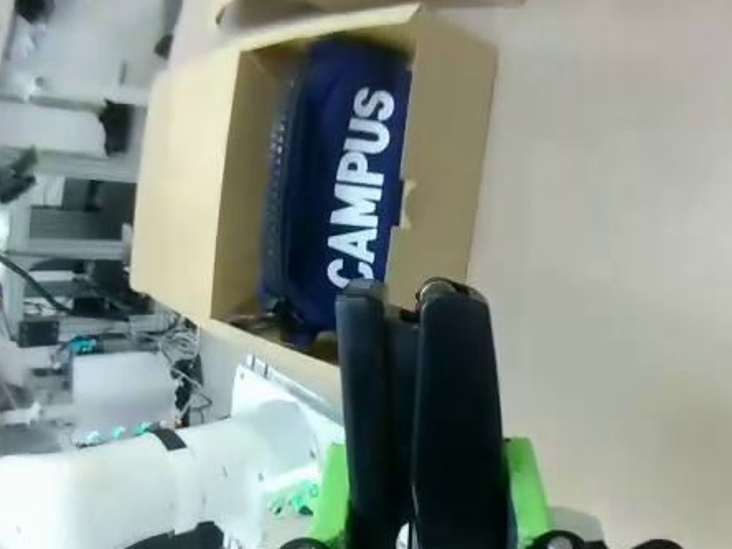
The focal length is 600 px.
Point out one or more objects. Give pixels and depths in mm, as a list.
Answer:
- stapler (416, 383): 128 mm
- pouch (351, 192): 445 mm

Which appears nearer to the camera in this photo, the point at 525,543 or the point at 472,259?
the point at 525,543

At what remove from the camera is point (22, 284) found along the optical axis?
190.1 cm

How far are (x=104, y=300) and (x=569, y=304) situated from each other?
7.700ft

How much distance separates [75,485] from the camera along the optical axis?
46.8 centimetres

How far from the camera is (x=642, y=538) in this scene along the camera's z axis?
0.319 meters

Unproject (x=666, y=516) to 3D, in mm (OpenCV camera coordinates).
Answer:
(184, 146, 309)

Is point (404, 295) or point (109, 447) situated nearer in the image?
point (404, 295)

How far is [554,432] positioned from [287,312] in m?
0.205

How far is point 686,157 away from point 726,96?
46 millimetres

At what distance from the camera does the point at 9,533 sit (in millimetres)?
441

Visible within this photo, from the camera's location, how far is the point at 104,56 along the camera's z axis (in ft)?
9.544

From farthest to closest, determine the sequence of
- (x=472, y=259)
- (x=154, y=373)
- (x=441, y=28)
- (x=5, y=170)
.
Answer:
(x=154, y=373) > (x=5, y=170) > (x=472, y=259) > (x=441, y=28)

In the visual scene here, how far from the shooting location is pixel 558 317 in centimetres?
36.5

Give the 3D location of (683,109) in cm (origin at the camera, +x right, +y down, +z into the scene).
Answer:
(18.7, -10.2, 31.0)

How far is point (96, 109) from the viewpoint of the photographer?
270.7 cm

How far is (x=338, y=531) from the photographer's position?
119 mm

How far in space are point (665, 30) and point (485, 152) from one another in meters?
0.150
